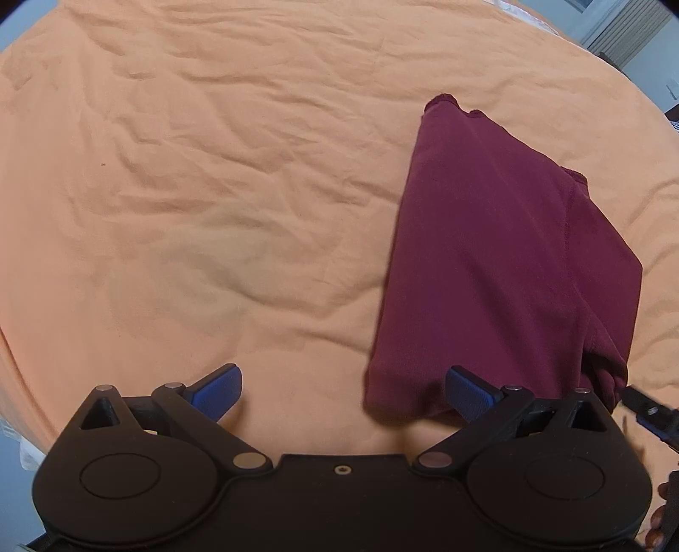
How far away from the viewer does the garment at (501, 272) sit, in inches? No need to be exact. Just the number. 8
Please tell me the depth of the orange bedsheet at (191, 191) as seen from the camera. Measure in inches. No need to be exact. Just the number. 9
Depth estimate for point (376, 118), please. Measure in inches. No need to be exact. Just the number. 10
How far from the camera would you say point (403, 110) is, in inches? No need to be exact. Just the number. 11
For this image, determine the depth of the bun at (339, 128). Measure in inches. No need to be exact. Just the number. not in view
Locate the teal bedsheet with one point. not in the image
